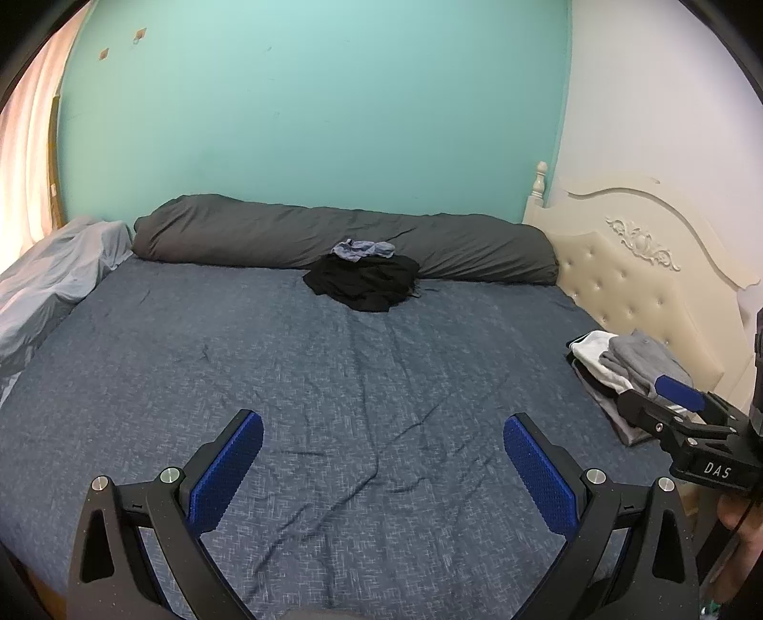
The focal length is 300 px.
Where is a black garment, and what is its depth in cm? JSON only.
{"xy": [375, 283], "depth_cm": 91.8}
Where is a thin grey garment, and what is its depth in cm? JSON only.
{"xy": [351, 250], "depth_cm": 94.4}
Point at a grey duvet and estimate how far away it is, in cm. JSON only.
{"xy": [382, 498], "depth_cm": 42.3}
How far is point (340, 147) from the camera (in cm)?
110.7
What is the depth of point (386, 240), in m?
1.084
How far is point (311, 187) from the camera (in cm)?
118.3
